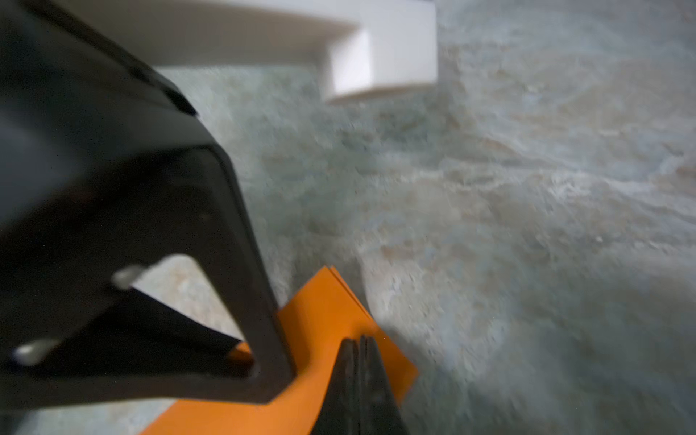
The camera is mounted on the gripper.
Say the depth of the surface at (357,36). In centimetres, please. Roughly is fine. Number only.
6
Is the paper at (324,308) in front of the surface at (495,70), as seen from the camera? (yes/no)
yes
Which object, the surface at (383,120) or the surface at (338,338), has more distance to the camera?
surface at (383,120)
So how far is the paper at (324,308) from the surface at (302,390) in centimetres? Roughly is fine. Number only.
3
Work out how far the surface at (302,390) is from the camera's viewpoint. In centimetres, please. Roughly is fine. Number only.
9
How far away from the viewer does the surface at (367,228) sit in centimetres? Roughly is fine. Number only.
13
